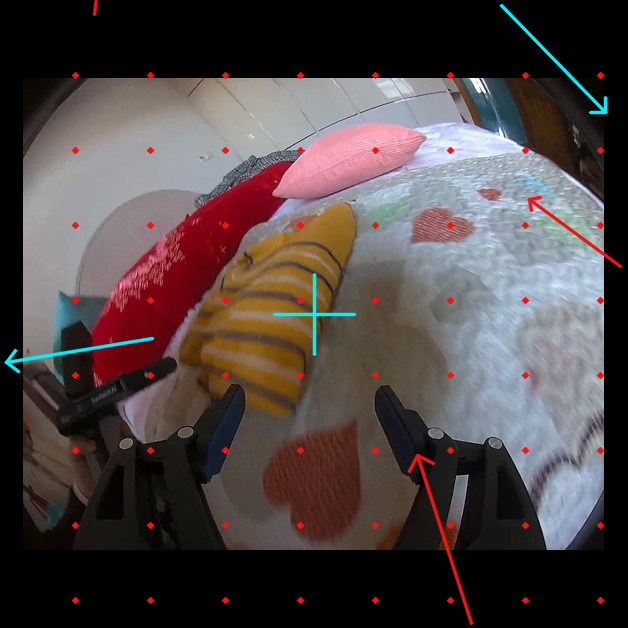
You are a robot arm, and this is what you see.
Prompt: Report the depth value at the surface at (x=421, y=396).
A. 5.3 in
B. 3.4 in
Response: A.

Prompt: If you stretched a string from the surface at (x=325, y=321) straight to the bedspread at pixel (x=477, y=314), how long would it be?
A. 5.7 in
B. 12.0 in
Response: A.

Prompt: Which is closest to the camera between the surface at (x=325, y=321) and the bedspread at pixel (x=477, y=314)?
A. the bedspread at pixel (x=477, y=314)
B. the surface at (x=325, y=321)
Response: A.

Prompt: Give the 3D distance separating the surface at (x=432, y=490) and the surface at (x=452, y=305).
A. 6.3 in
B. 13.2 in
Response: A.

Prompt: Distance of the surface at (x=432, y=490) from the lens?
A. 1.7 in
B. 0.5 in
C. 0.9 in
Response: A.

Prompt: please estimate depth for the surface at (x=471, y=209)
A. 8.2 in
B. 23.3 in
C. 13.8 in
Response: A.

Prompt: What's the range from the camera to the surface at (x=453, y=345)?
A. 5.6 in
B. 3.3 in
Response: A.

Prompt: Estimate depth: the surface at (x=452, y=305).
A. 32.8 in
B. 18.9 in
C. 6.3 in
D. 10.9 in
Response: C.

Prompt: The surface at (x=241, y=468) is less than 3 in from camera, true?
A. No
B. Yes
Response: A.

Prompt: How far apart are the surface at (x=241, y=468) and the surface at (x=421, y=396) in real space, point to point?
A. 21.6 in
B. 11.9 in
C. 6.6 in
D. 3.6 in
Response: C.

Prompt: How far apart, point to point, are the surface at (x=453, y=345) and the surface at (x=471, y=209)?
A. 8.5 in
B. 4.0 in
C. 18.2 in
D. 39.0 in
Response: A.

